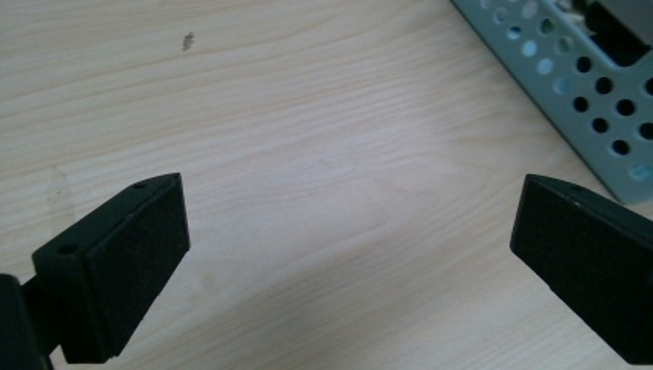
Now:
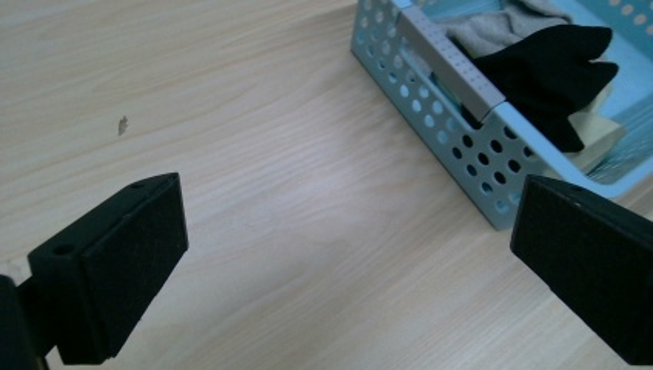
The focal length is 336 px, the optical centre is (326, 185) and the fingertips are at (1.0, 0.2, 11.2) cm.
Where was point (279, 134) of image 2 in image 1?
[361, 70]
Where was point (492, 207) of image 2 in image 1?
[622, 173]
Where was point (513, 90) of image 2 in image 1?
out of view
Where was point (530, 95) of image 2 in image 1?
out of view
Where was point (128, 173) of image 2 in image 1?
[190, 90]
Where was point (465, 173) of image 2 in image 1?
[588, 130]
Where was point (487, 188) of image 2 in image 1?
[621, 148]
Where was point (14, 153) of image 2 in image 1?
[72, 57]
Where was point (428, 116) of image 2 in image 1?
[546, 60]
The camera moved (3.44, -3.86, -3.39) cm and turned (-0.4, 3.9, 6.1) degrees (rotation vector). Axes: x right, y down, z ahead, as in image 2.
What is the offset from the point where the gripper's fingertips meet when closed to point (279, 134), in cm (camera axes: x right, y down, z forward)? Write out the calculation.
Match in image 1: (361, 70)
Lens distortion: small
Corrected for the turn = (361, 70) rotated by (0.4, -3.9, -6.1) degrees = (326, 66)
Shift in y = 66 - 134 = -68 px
Pixels from centre = 66 - 185 = -119 px
Depth = (focal length * move down - pixels from centre * move ahead) / shift = (336 * (-3.86) - (-119) * (-3.39)) / (-68) = (-1296.96 - 403.41) / (-68) = -1700.37 / (-68) = 25.0 cm
Right of the camera = (x - centre x) * depth / focal length = (279 - 326) * 25.0 / 336 = -3.5 cm
Down from the camera = (y - centre y) * depth / focal length = (134 - 185) * 25.0 / 336 = -3.8 cm
From the fingertips = (right, down, depth) - fingertips = (-3.5, -3.8, 25.0) - (1.0, 0.2, 11.2) = (-4.5, -4.0, 13.8) cm
Is that point where the fingertips would close? no
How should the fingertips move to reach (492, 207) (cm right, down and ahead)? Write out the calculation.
Match in image 1: (622, 173)
Lens distortion: small
Corrected for the turn = (622, 173) rotated by (0.4, -3.9, -6.1) degrees = (581, 143)
Shift in x = 581 - 492 = 89 px
Pixels from centre = 581 - 326 = 255 px
Depth = (focal length * move right - pixels from centre * move ahead) / shift = (336 * 3.44 - 255 * (-3.39)) / 89 = (1155.84 - (-864.45)) / 89 = 2020.29 / 89 = 22.7 cm
Right of the camera = (x - centre x) * depth / focal length = (492 - 326) * 22.7 / 336 = 11.2 cm
Down from the camera = (y - centre y) * depth / focal length = (207 - 185) * 22.7 / 336 = 1.5 cm
From the fingertips = (right, down, depth) - fingertips = (11.2, 1.5, 22.7) - (1.0, 0.2, 11.2) = (10.2, 1.3, 11.5) cm
Is that point where the fingertips would close? no
